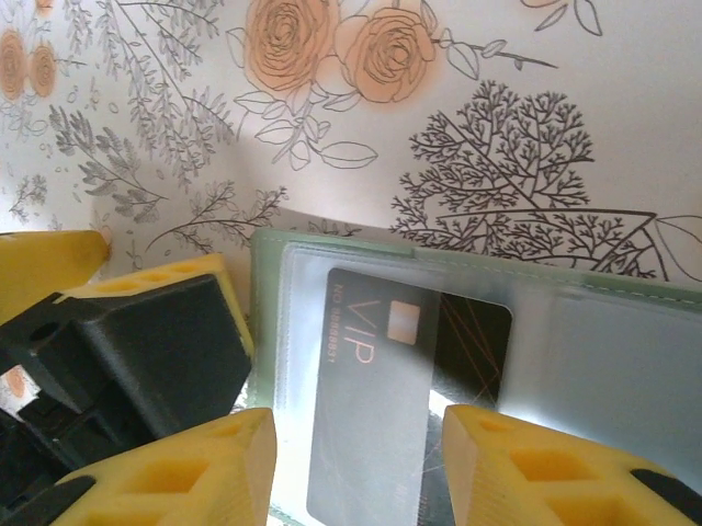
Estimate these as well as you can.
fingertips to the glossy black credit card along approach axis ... 31 mm
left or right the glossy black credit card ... Right
